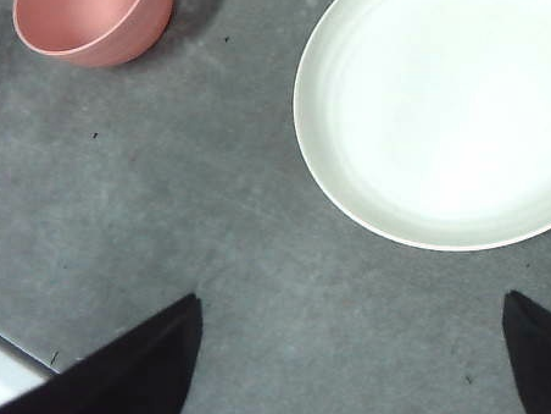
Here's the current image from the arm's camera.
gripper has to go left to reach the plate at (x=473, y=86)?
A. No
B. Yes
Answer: A
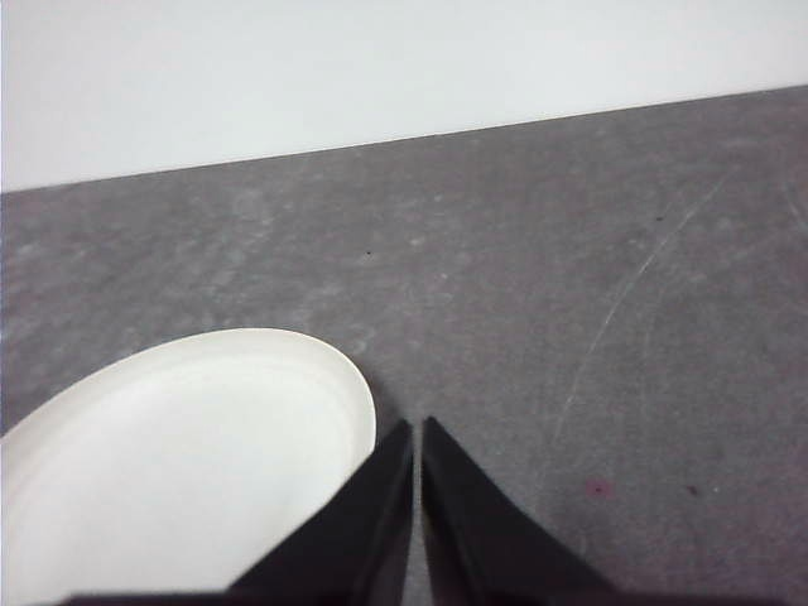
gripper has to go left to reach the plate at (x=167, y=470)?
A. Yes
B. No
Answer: A
